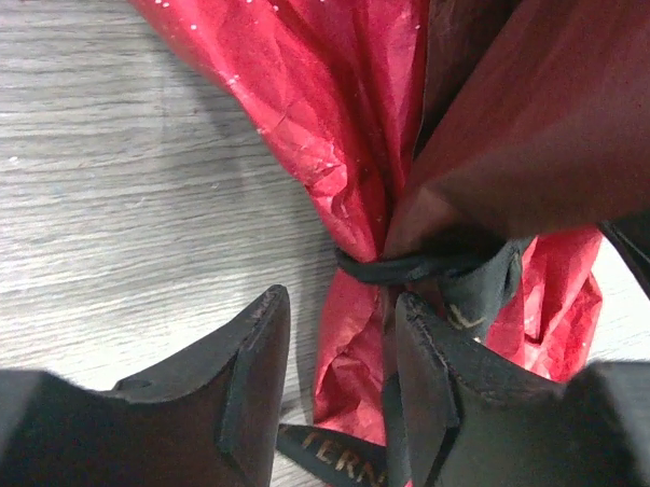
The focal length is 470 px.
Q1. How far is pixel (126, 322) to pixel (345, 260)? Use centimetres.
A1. 8.0

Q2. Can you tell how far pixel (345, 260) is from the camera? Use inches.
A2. 5.7

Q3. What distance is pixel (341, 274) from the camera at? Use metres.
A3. 0.167

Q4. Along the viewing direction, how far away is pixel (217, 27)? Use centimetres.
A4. 12.1

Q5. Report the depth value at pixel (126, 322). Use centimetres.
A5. 16.3

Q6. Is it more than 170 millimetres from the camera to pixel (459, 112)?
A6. no

